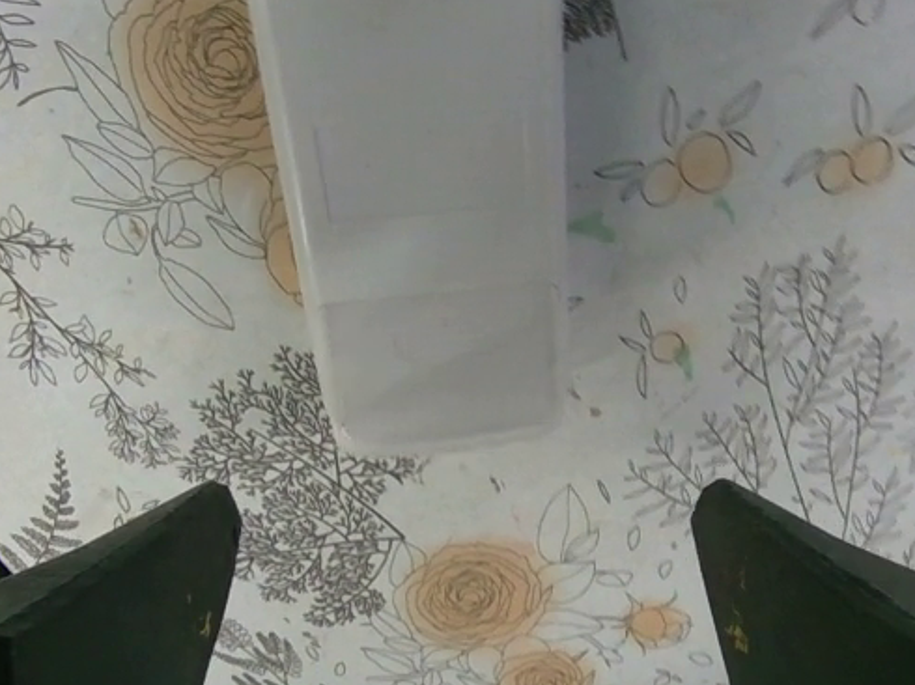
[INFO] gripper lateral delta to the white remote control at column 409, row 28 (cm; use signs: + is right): -0.9
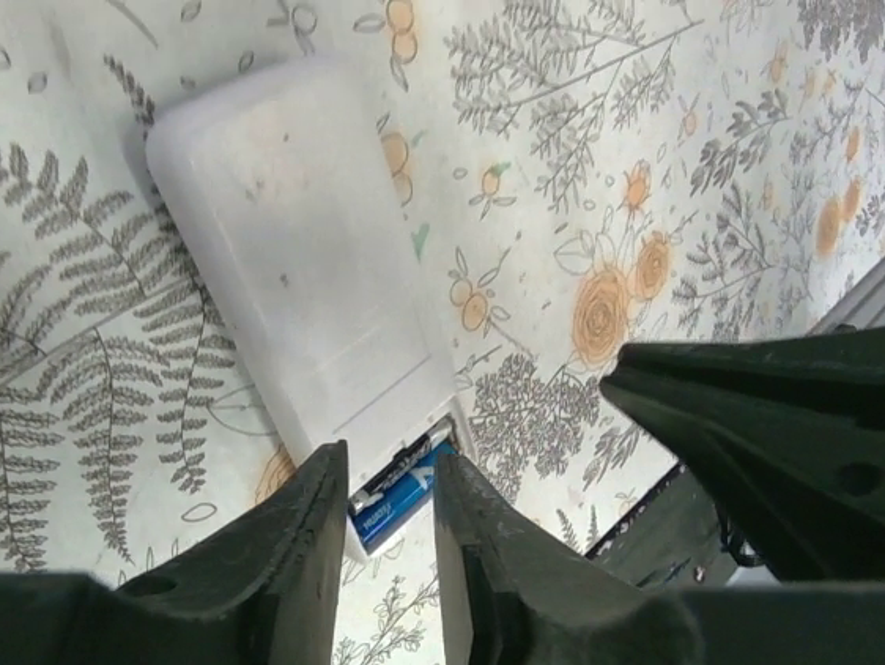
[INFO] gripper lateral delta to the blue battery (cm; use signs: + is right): -0.5
